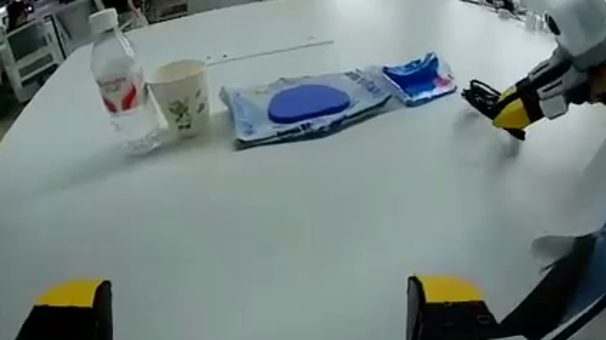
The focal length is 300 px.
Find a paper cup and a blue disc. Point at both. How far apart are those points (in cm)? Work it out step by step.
Paper cup: pixel (179, 82), depth ≈ 32.2 cm
Blue disc: pixel (309, 102), depth ≈ 38.1 cm
Difference in the image plane ≈ 15.4 cm
Depth difference = 38.1 − 32.2 = 5.9 cm
Straight-line distance = √(difference in the image plane² + depth difference²) = √(15.4² + 5.9²) = 16.5 cm
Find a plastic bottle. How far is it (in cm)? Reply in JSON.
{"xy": [115, 66], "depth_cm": 28.8}
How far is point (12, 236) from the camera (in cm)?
25.8
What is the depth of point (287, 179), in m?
0.295
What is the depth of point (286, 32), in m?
0.692
